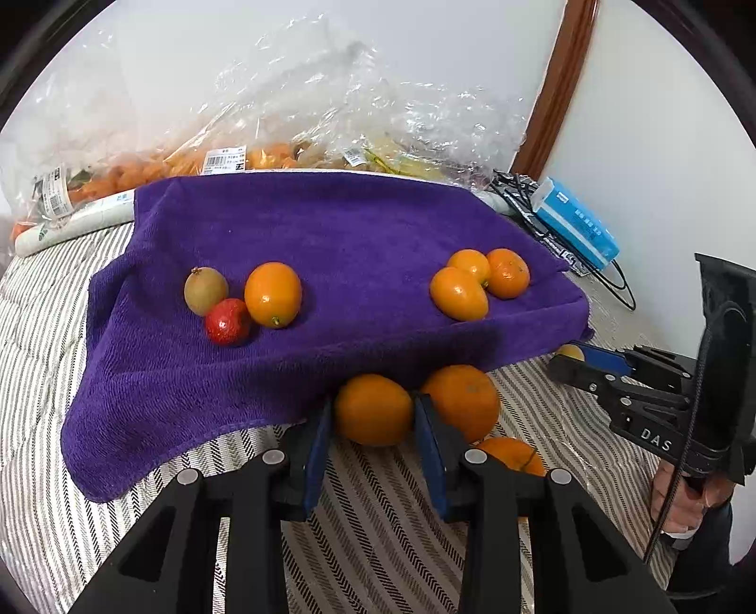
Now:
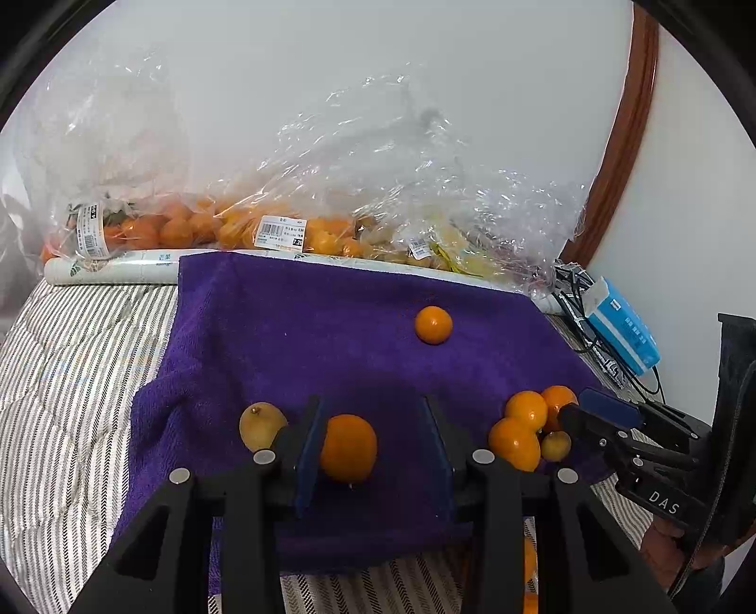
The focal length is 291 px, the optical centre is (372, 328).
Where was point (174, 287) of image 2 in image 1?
[131, 222]
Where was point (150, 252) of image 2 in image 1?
[109, 197]
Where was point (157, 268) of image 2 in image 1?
[115, 208]
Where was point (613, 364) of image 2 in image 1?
[569, 254]
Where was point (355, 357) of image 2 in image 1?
[294, 239]
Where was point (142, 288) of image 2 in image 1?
[104, 232]
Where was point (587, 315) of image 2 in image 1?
[535, 210]
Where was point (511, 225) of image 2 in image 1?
[444, 131]
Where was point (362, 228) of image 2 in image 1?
[300, 151]
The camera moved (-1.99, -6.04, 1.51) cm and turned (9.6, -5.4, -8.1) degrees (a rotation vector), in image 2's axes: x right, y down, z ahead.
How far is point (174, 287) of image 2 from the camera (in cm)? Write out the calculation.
Match in image 1: (131, 222)
Lens distortion: too large to triangulate
Depth ≈ 22.3 cm
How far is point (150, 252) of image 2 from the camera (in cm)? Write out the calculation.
Match in image 1: (109, 197)
Lens distortion: too large to triangulate
Depth ≈ 20.2 cm
